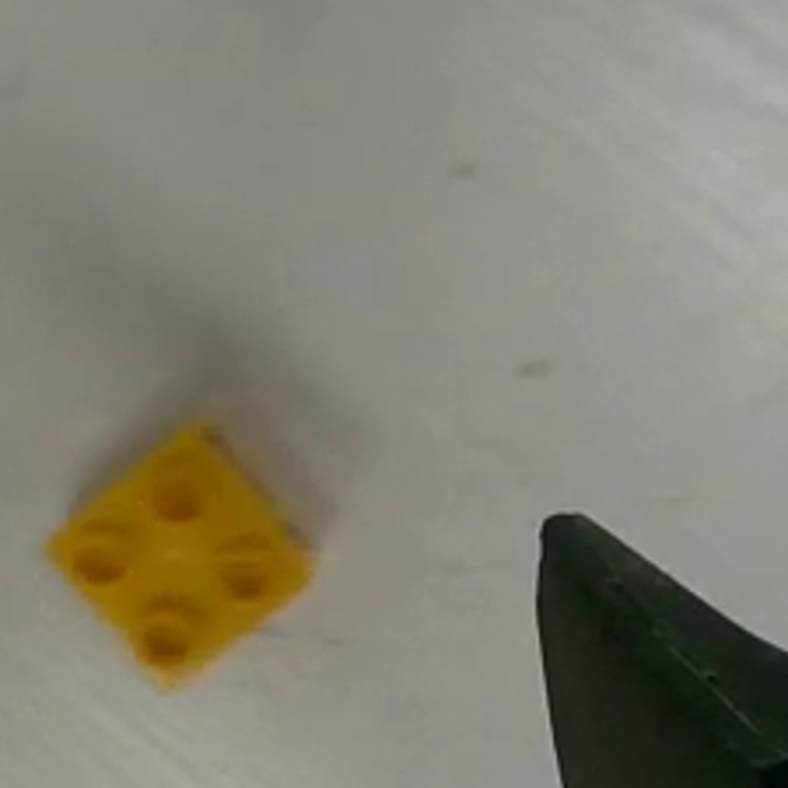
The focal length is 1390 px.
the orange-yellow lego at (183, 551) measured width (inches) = 1.3
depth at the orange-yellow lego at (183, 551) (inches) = 8.6
